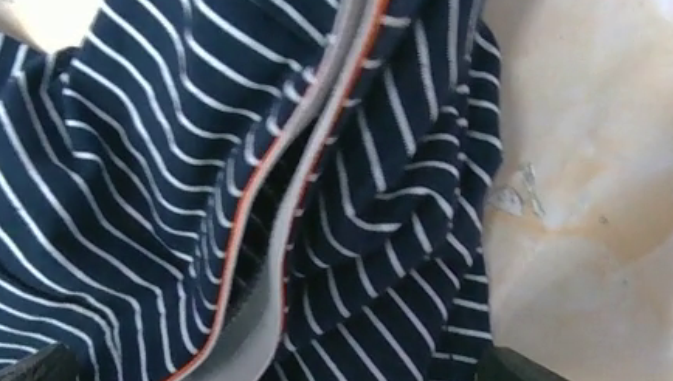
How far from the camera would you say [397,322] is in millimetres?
141

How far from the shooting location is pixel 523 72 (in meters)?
0.147

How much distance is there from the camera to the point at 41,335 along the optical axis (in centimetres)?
15.1

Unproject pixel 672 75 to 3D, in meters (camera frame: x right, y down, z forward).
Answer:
(0.066, -0.023, 0.140)

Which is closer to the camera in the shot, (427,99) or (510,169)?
(427,99)

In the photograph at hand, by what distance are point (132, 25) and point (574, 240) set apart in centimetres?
10.3

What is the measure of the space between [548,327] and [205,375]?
7.6 centimetres

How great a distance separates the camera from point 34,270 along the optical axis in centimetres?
14.5

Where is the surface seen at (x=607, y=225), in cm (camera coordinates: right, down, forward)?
(5.7, 0.8, 14.4)

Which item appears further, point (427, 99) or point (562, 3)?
point (562, 3)

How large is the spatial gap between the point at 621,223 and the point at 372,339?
0.057 meters

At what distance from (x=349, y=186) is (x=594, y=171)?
0.055 m

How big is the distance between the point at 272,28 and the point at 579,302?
8.7cm

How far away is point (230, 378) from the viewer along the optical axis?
0.433 feet

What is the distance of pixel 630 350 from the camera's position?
144 millimetres

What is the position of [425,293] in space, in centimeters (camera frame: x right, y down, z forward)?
(1.9, 2.2, 14.2)

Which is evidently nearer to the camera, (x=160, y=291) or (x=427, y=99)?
(x=427, y=99)

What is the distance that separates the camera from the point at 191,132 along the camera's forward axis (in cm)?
12.7

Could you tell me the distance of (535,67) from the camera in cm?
14.6

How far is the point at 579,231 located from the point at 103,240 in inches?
4.07

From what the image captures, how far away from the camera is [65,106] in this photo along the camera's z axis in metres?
0.146
